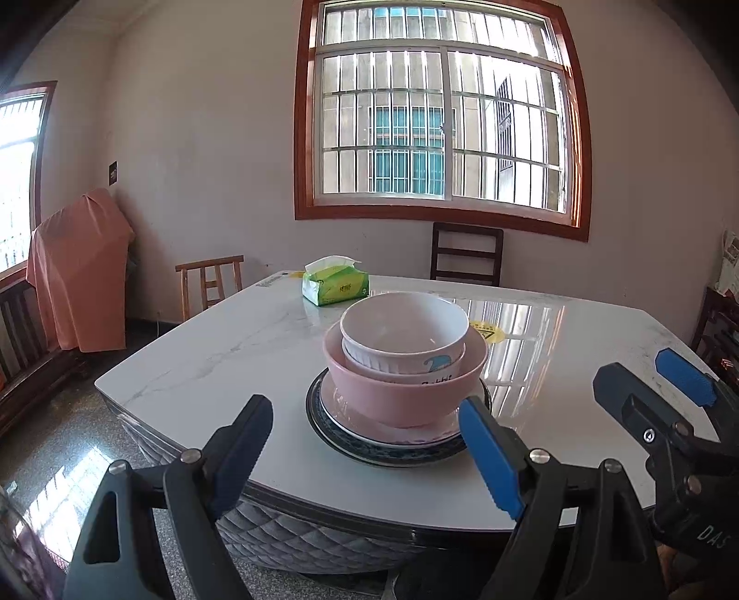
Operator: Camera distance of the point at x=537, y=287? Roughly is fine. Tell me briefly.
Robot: The point at x=537, y=287 sits 124 cm from the camera.
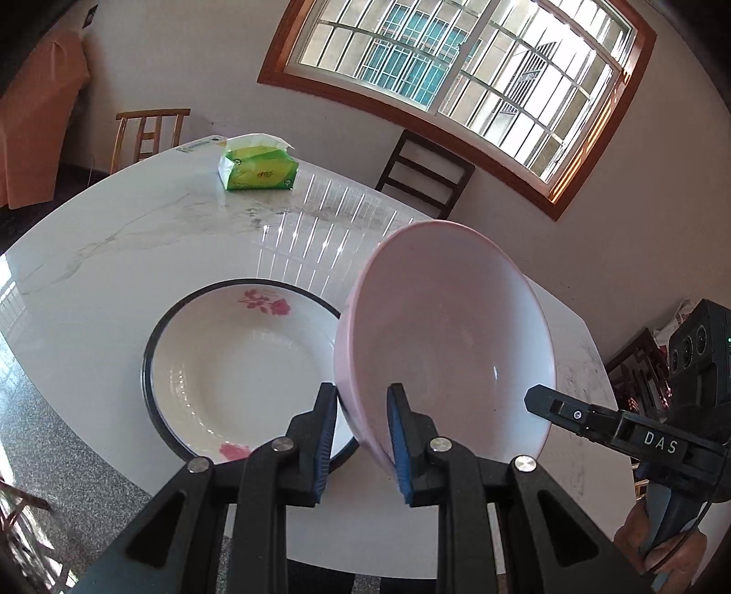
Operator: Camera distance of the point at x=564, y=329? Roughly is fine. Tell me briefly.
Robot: The point at x=564, y=329 sits 59 cm from the camera.
